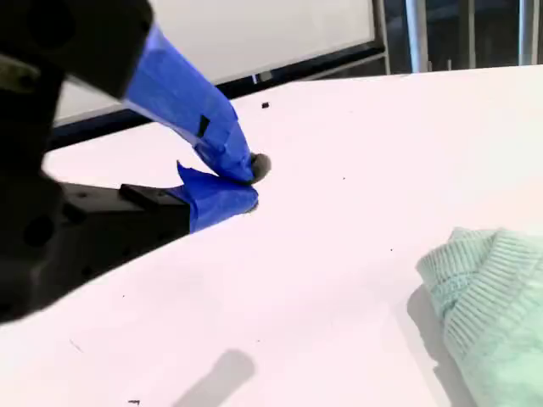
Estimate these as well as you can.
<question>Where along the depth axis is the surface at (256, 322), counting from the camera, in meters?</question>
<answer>0.146 meters</answer>
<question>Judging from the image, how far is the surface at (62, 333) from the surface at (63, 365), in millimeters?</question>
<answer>25 millimeters</answer>
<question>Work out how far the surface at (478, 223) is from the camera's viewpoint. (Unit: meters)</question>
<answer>0.175 meters</answer>
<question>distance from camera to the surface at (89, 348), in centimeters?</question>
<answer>15.6 centimeters</answer>
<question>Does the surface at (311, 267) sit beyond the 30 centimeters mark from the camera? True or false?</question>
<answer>False</answer>
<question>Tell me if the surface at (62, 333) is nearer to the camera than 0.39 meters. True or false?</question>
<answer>True</answer>
